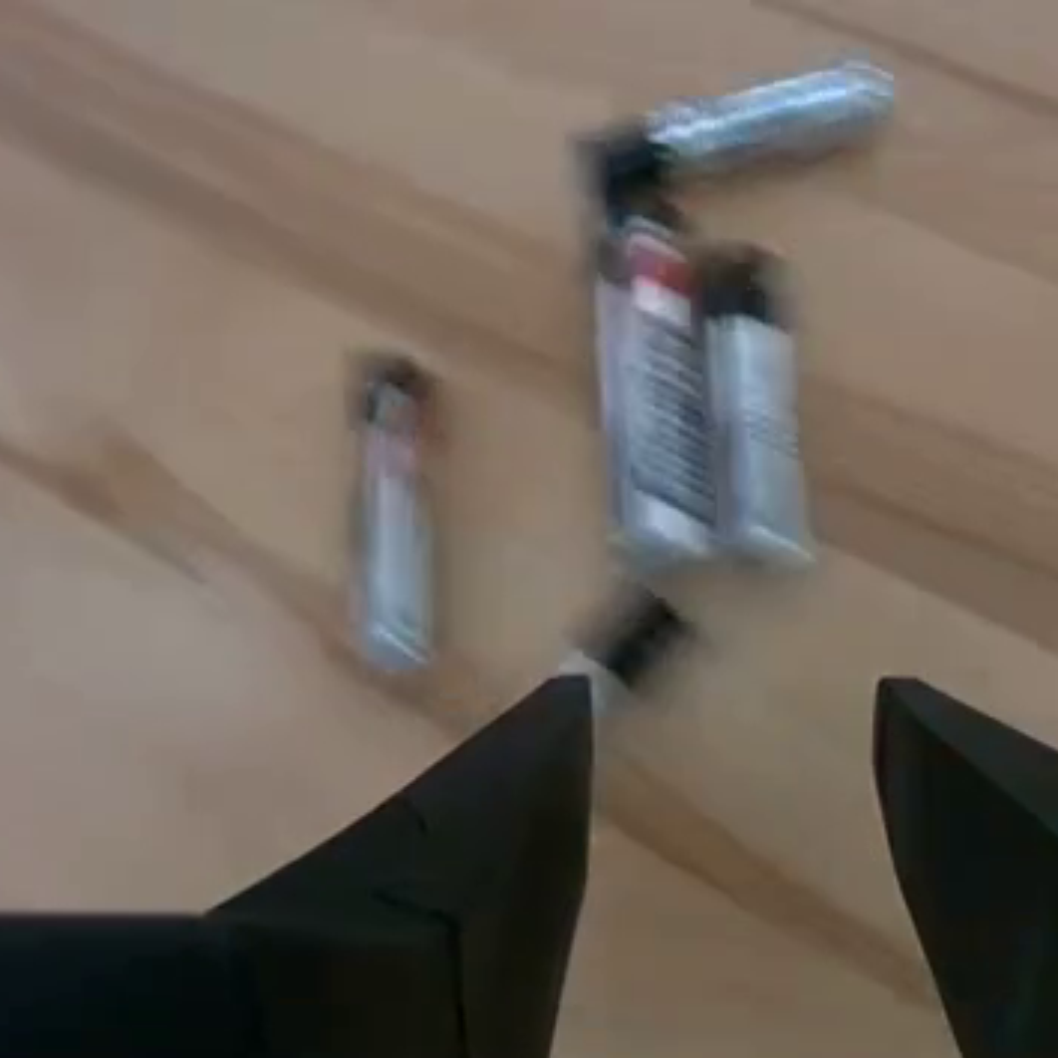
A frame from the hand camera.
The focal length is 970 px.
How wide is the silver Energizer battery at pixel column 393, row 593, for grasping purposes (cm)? Something like 1.1cm.
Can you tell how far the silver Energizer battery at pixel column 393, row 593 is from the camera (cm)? It's 14.0cm away.
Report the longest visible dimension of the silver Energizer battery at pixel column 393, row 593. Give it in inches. About 1.9in, I think.
